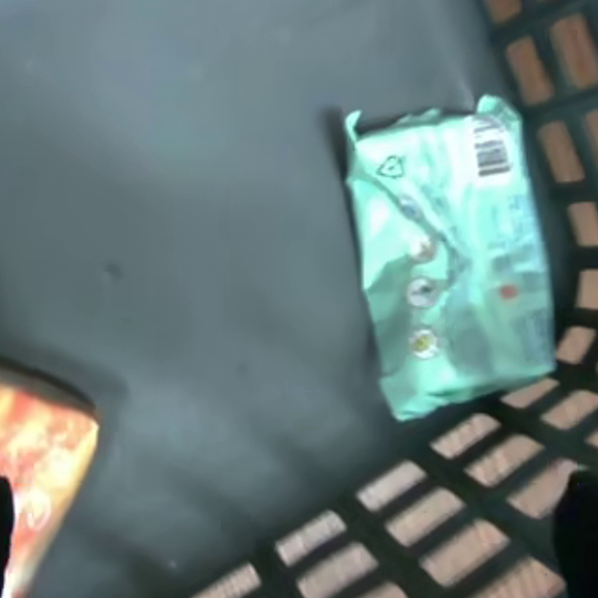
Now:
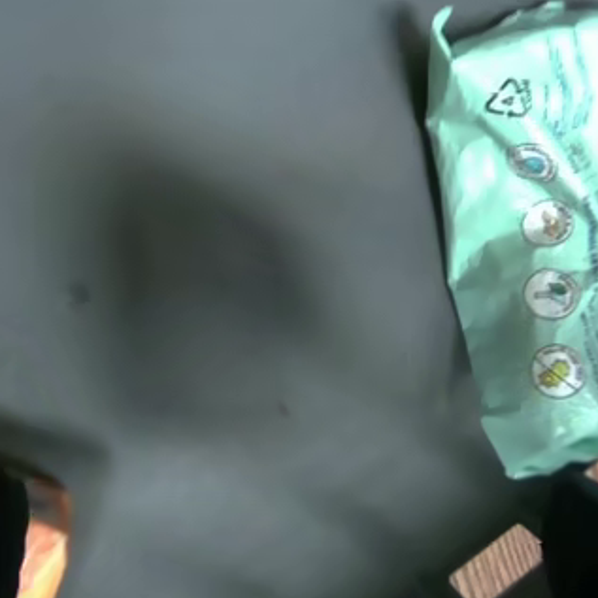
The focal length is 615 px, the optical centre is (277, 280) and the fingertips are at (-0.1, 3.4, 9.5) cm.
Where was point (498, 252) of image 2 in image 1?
[393, 268]
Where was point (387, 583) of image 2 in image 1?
[310, 500]
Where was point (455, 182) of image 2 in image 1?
[364, 220]
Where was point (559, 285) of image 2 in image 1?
[427, 287]
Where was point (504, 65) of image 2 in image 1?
[390, 147]
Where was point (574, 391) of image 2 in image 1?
[434, 355]
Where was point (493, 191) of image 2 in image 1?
[387, 227]
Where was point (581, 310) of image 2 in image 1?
[442, 303]
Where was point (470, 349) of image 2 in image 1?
[377, 335]
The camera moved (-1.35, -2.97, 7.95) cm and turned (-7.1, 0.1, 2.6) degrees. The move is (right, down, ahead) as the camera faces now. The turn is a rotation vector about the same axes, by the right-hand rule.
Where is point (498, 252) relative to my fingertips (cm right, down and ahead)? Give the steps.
Same point in image 1: (393, 268)
Lens distortion: small
Without the rotation = (393, 268) rotated by (7.1, -0.1, -2.6) degrees = (391, 186)
Parallax in x = 391 − 498 = -107 px
Pixels from centre = 391 − 277 = 114 px
Depth = (focal length × move right − pixels from centre × move ahead) ÷ parallax = (615 × (-1.35) − 114 × 7.95) ÷ (-107) = (-830.25 − 906.3) ÷ (-107) = -1736.55 ÷ (-107) = 16.2 cm
Right of the camera = (x − centre x) × depth ÷ focal length = (498 − 277) × 16.2 ÷ 615 = 5.8 cm
Down from the camera = (y − centre y) × depth ÷ focal length = (252 − 280) × 16.2 ÷ 615 = -0.7 cm
From the fingertips = (right, down, depth) − fingertips = (5.8, -0.7, 16.2) − (-0.1, 3.4, 9.5) = (5.9, -4.1, 6.7) cm
Would closing now pinch that exact spot? no
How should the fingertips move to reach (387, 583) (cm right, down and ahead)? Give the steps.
Same point in image 1: (310, 500)
Lens distortion: small
Without the rotation = (310, 500) rotated by (7.1, -0.1, -2.6) degrees = (316, 416)
Parallax in y = 416 − 583 = -167 px
Pixels from centre = 416 − 280 = 136 px
Depth = (focal length × move down − pixels from centre × move ahead) ÷ parallax = (615 × (-2.97) − 136 × 7.95) ÷ (-167) = (-1826.55 − 1081.2) ÷ (-167) = -2907.75 ÷ (-167) = 17.4 cm
Right of the camera ≈ 3.2 cm
Down from the camera ≈ 8.7 cm
From the fingertips = (right, down, depth) − fingertips = (3.2, 8.7, 17.4) − (-0.1, 3.4, 9.5) = (3.3, 5.3, 7.9) cm
Would closing now pinch that exact spot? no
